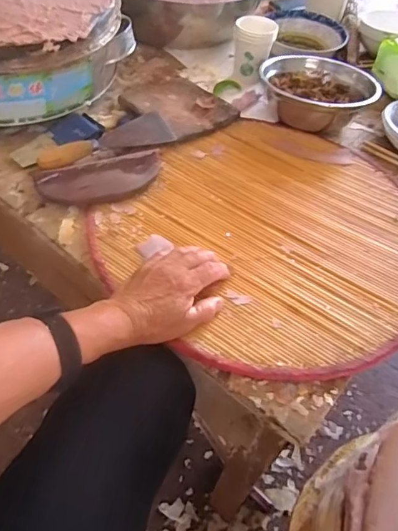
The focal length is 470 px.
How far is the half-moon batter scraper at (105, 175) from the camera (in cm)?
63.6
